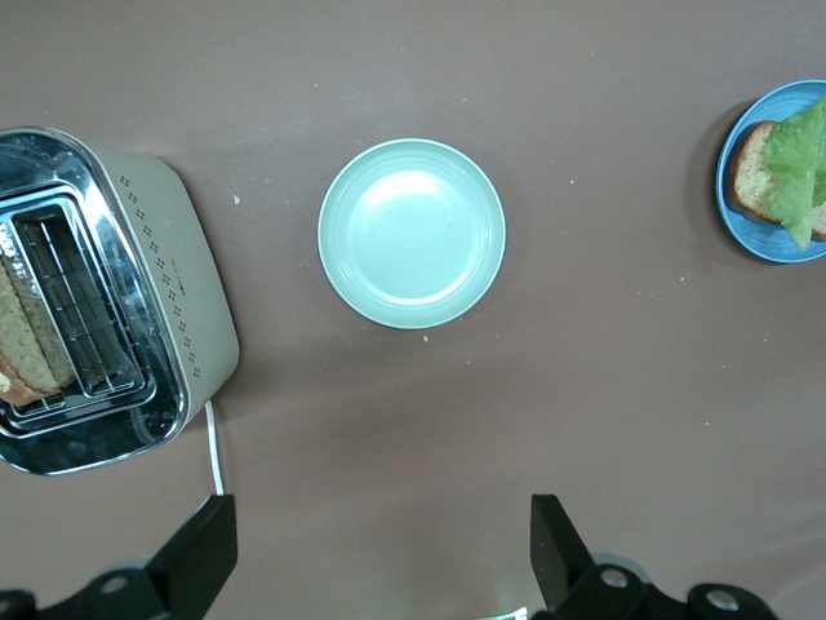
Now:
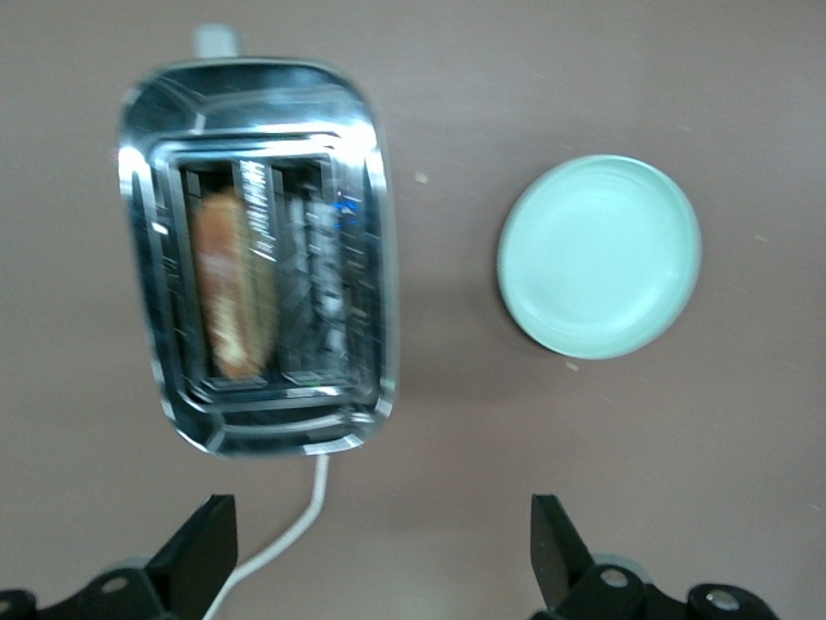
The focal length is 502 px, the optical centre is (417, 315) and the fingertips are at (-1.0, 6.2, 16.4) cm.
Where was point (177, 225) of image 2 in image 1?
out of view
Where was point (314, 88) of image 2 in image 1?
[33, 150]
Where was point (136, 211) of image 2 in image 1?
out of view
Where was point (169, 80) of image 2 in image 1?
out of view
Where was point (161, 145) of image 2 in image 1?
out of view
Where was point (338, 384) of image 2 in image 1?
[131, 391]
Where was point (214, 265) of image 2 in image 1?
out of view
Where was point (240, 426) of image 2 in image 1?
[56, 446]
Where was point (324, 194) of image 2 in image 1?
[75, 234]
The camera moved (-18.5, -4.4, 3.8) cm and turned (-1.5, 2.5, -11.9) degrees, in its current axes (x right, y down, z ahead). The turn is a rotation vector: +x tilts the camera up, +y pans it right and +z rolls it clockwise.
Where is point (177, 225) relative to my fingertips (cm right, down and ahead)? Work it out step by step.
Same point in image 1: out of view, so can't triangulate
Depth ≈ 29.1 cm
Right of the camera = (x - centre x) · depth / focal length = (177 - 417) · 29.1 / 502 = -13.9 cm
Down from the camera = (y - centre y) · depth / focal length = (225 - 315) · 29.1 / 502 = -5.2 cm
From the fingertips = (right, down, depth) - fingertips = (-13.9, -5.2, 29.1) - (-1.0, 6.2, 16.4) = (-12.9, -11.4, 12.7) cm
Between the fingers? no
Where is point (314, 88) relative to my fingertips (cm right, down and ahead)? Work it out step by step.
Same point in image 1: (33, 150)
Lens distortion: small
Corrected for the turn = (33, 150) rotated by (1.5, -2.5, 11.9) degrees = (39, 48)
Shift in x = 39 - 314 = -275 px
Pixels from centre = 39 - 417 = -378 px
Depth = (focal length · move right - pixels from centre · move ahead) / shift = (502 · (-18.5) - (-378) · 3.8) / (-275) = (-9287 - (-1436.4)) / (-275) = -7850.6 / (-275) = 28.5 cm
Right of the camera = (x - centre x) · depth / focal length = (314 - 417) · 28.5 / 502 = -5.8 cm
Down from the camera = (y - centre y) · depth / focal length = (88 - 315) · 28.5 / 502 = -12.9 cm
From the fingertips = (right, down, depth) - fingertips = (-5.8, -12.9, 28.5) - (-1.0, 6.2, 16.4) = (-4.8, -19.1, 12.1) cm
Between the fingers? no
